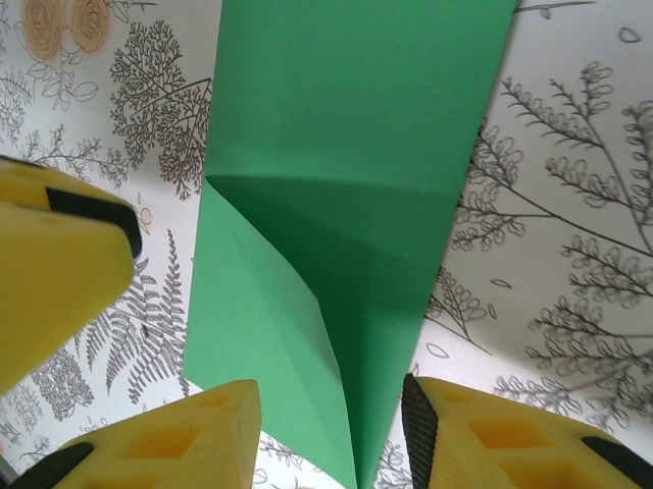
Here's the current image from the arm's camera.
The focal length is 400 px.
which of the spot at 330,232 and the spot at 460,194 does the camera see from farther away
The spot at 330,232.

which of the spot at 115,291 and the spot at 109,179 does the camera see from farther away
The spot at 109,179.

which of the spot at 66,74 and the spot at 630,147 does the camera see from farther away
The spot at 66,74.

